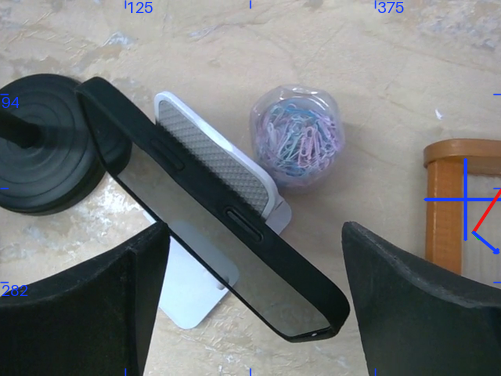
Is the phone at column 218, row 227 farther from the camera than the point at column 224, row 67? no
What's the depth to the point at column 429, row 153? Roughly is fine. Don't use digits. twenty-one centimetres
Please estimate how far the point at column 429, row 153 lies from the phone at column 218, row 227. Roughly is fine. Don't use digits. fifteen centimetres
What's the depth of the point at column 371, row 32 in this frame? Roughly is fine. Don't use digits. twenty-six centimetres
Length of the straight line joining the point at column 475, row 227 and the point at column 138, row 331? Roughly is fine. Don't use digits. twenty-two centimetres
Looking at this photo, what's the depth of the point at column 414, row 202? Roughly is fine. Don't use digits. twenty-three centimetres
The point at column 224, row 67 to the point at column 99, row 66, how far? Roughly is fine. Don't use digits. ten centimetres
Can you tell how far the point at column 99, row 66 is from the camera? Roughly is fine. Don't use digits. twenty-eight centimetres
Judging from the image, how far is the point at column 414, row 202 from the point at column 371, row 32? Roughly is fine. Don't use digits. fourteen centimetres
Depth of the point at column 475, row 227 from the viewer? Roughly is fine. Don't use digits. twenty-two centimetres
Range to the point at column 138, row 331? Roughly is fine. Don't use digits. eleven centimetres
